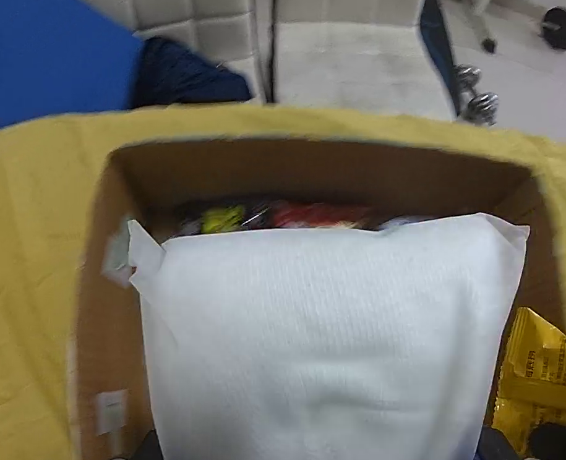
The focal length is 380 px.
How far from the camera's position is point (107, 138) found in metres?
0.362

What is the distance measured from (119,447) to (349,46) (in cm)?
91.3

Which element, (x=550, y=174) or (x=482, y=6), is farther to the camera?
(x=482, y=6)

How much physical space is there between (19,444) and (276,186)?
0.324 m

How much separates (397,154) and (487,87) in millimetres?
1486

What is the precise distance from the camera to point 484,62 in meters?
1.448

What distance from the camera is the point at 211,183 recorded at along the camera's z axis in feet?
0.939

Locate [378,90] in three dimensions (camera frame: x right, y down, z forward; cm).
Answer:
(20.2, -31.4, 78.5)

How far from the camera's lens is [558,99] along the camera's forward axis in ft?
4.650

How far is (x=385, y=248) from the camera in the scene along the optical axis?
0.273 feet

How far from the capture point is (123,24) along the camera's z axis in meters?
0.672

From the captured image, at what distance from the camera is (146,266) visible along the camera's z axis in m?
0.083

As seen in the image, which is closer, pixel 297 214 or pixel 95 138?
pixel 297 214

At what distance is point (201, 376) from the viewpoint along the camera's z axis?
0.255ft

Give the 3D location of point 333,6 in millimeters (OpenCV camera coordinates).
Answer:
(111, -571, 839)

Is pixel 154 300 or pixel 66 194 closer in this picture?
pixel 154 300

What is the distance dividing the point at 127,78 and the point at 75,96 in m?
0.144

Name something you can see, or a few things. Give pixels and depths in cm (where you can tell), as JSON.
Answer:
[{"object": "blue mat", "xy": [30, 50]}, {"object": "open cardboard box", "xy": [320, 161], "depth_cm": 26.3}, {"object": "puffy white soft pack", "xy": [326, 384], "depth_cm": 7.5}]
